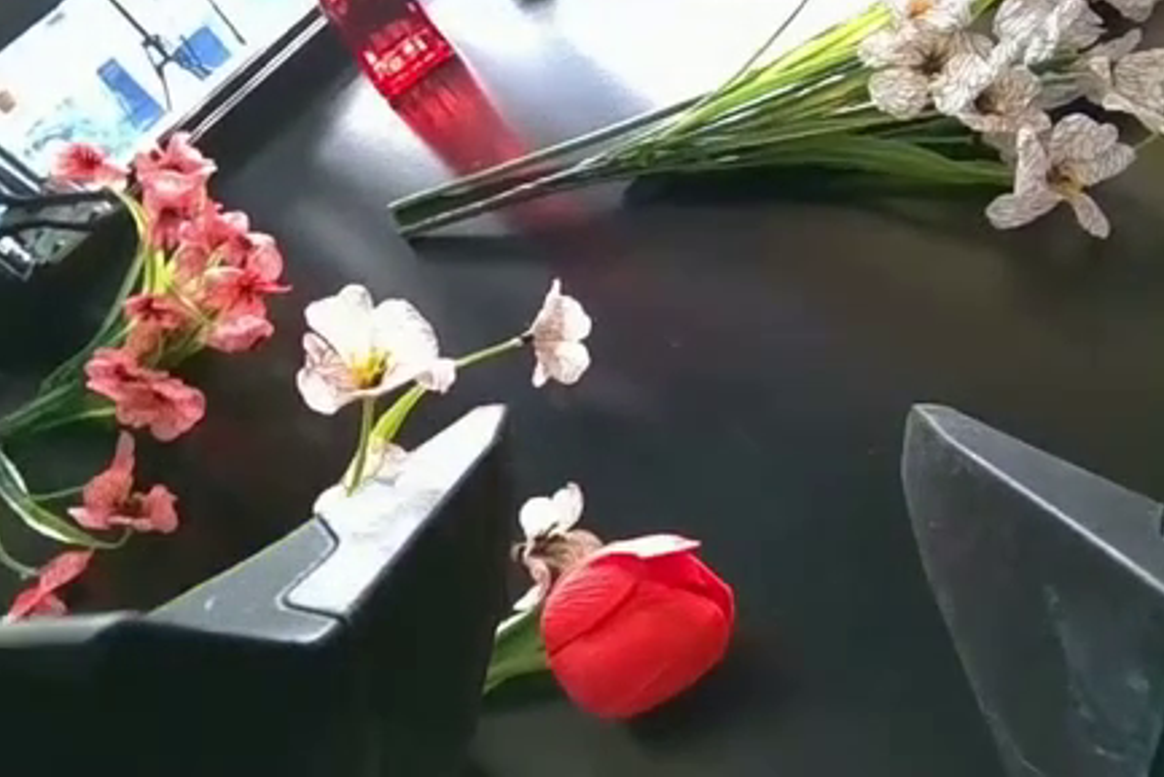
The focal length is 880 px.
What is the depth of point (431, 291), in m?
0.366
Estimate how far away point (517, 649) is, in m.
0.217
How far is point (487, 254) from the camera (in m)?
0.366
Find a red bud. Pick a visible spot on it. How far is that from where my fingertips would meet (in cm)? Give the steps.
Where the fingertips would meet: at (730, 445), depth ≈ 10.9 cm
Red bud: at (638, 622), depth ≈ 18.6 cm
Ahead = object depth - fingertip depth = 18.6 - 10.9 = 7.7 cm
Right of the fingertips ≈ -1.2 cm
Down from the fingertips ≈ 5.1 cm
Straight-line distance = sqrt(ahead^2 + right^2 + down^2) = sqrt(7.7^2 + (-1.2)^2 + 5.1^2) = 9.3 cm
